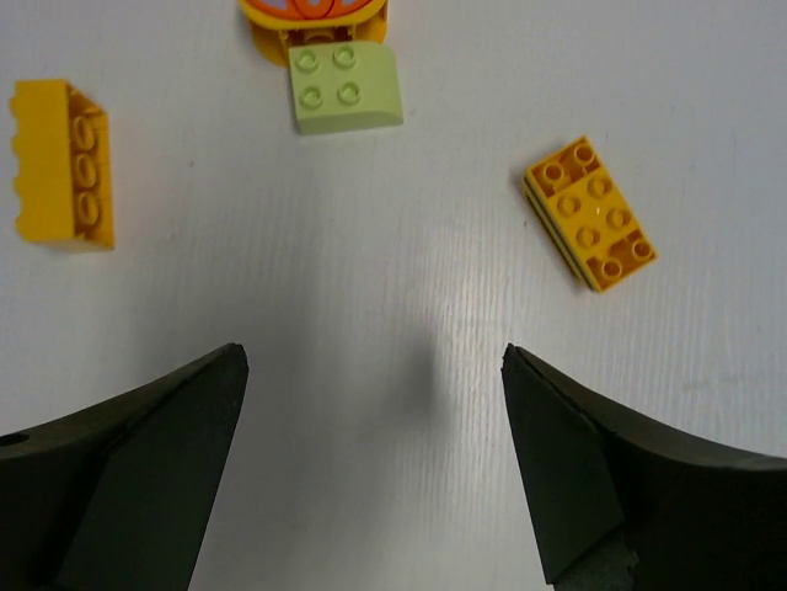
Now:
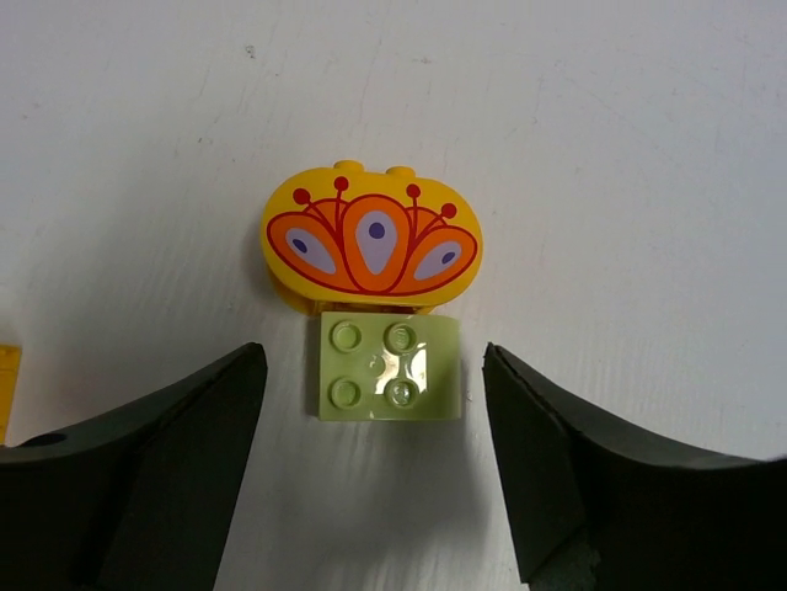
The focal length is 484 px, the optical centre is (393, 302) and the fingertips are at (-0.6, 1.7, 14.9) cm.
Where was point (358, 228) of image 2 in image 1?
out of view
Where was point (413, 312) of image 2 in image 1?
[350, 34]
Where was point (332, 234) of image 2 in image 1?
out of view
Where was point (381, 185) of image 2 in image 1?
out of view
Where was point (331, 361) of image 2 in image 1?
[299, 78]
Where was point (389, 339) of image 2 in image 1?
[336, 57]
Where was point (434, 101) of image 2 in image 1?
out of view
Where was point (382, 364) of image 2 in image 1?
[333, 75]
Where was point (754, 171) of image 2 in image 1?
out of view
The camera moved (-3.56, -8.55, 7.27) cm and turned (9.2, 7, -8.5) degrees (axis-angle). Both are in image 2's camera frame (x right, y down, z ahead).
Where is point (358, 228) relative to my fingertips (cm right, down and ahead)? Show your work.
Match in image 1: out of view, so can't triangulate
Depth ≈ 13.4 cm
Right of the camera = (x - centre x) * depth / focal length = (358 - 393) * 13.4 / 484 = -1.0 cm
Down from the camera = (y - centre y) * depth / focal length = (228 - 302) * 13.4 / 484 = -2.0 cm
Offset = (right, down, depth) - fingertips = (-1.0, -2.0, 13.4) - (-0.6, 1.7, 14.9) = (-0.4, -3.7, -1.5) cm
Would closing now pinch that exact spot? no
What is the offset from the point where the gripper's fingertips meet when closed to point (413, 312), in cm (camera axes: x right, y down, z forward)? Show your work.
Match in image 1: (350, 34)
Lens distortion: small
With the camera's turn undone = (350, 34) rotated by (-9.2, -7, 8.5) degrees = (327, 118)
Shift in y = 118 - 312 = -194 px
Pixels from centre = 118 - 302 = -184 px
Depth = (focal length * move down - pixels from centre * move ahead) / shift = (484 * (-8.55) - (-184) * 7.27) / (-194) = (-4138.2 - (-1337.68)) / (-194) = -2800.52 / (-194) = 14.4 cm
Right of the camera = (x - centre x) * depth / focal length = (413 - 393) * 14.4 / 484 = 0.6 cm
Down from the camera = (y - centre y) * depth / focal length = (312 - 302) * 14.4 / 484 = 0.3 cm
Offset = (right, down, depth) - fingertips = (0.6, 0.3, 14.4) - (-0.6, 1.7, 14.9) = (1.2, -1.4, -0.5) cm
Would closing now pinch that exact spot? maybe
